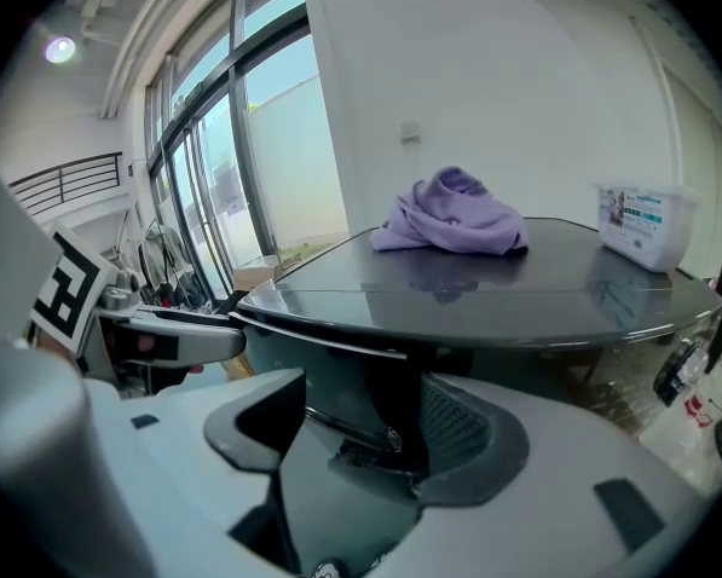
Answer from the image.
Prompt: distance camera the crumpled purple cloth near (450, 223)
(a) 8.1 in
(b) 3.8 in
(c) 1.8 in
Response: (a)

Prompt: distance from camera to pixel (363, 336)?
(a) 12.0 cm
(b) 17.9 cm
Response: (a)

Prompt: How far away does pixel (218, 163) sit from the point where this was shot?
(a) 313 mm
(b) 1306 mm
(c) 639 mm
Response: (b)

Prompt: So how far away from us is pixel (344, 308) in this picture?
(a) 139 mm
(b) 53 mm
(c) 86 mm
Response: (a)

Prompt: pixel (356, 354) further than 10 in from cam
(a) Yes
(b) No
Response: (b)

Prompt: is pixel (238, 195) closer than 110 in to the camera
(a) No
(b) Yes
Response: (b)

